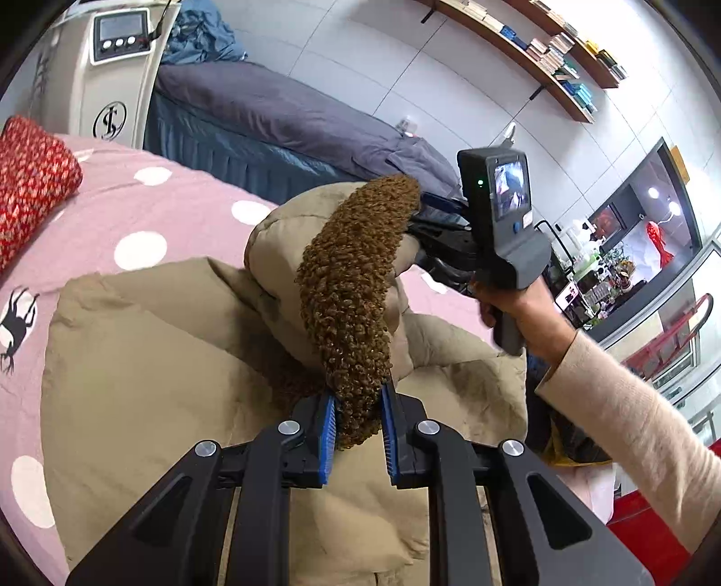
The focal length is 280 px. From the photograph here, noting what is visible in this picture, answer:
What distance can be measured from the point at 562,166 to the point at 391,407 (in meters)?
1.622

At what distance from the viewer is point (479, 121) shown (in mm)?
1071

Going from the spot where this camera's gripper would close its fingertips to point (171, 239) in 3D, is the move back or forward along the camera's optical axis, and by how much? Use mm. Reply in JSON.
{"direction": "forward", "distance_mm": 150}

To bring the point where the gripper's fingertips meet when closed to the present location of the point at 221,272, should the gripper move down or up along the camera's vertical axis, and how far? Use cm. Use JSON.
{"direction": "up", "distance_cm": 6.5}

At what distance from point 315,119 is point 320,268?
0.868 meters

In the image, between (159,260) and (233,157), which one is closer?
(159,260)

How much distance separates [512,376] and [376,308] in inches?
11.33

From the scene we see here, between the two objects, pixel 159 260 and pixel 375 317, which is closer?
pixel 375 317

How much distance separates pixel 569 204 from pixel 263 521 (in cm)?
173.4

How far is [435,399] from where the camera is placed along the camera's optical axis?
0.258 meters

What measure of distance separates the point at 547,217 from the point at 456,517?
1.681 metres

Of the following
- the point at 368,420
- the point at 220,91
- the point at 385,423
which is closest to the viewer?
the point at 385,423

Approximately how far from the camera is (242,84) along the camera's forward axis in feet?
2.410

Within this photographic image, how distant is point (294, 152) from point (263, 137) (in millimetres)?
128

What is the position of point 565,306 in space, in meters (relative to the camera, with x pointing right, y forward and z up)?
(0.818, 0.890, -0.006)

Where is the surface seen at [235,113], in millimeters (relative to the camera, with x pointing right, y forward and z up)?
(-433, 706, 657)

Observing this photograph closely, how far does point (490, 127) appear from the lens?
107.2 cm

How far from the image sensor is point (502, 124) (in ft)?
3.405

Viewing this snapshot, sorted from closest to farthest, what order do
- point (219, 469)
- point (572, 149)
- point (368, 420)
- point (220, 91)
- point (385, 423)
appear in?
1. point (219, 469)
2. point (385, 423)
3. point (368, 420)
4. point (220, 91)
5. point (572, 149)

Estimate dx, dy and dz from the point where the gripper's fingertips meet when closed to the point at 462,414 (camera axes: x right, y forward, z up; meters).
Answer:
(0.108, 0.137, -0.083)

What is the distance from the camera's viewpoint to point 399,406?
93 mm

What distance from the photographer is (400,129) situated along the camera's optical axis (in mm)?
1197

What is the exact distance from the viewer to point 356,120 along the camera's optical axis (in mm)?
926

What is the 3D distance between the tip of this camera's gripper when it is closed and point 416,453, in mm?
62

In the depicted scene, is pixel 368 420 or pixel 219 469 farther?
pixel 368 420

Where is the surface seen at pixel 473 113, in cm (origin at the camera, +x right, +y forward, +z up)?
(55.8, 105.2, 95.5)

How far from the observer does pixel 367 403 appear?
10.7cm
